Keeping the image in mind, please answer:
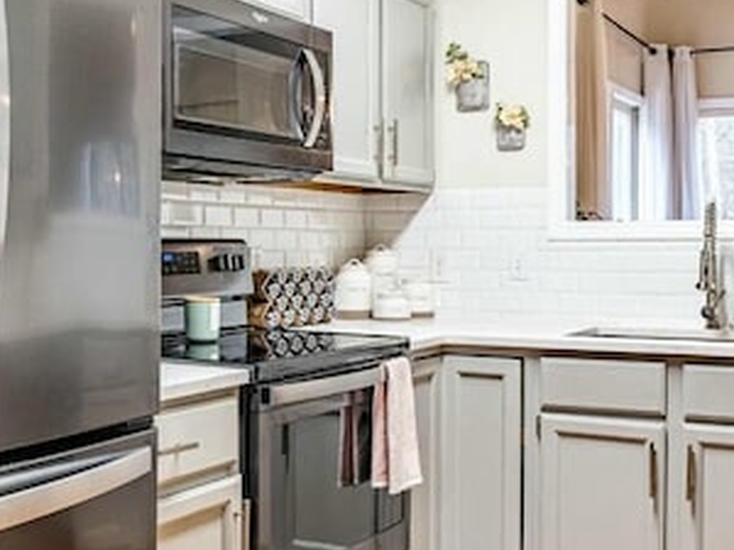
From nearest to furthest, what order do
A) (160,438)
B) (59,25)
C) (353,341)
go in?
(59,25)
(160,438)
(353,341)

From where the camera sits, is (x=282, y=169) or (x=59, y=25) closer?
(x=59, y=25)

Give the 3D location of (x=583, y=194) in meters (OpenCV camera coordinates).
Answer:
(0.93, -0.34, 4.48)

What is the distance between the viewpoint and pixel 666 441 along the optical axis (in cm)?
294

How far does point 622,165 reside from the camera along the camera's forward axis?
5.29m

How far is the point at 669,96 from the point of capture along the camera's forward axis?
5399 mm

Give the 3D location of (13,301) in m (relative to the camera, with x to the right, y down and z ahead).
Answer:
(-0.49, 0.04, 1.48)

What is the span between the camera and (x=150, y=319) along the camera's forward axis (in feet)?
5.80

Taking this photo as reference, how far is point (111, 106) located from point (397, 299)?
7.10 ft

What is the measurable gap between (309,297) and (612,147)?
2.23 m

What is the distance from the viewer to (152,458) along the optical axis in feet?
5.95

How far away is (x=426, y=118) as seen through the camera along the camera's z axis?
3929 mm

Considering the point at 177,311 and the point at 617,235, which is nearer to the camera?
the point at 177,311

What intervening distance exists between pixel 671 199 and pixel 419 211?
1.94 m

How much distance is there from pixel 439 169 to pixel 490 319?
2.00ft

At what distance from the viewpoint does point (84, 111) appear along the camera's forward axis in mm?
1615

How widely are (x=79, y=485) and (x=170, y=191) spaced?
1.60 m

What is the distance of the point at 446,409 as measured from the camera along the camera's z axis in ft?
10.6

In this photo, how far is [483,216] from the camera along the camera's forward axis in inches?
155

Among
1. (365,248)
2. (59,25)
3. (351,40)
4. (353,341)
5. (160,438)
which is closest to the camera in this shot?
(59,25)

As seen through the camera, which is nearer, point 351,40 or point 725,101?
point 351,40

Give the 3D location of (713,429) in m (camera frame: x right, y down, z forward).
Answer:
(0.96, 0.42, 2.88)

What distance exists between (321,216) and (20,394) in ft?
7.85
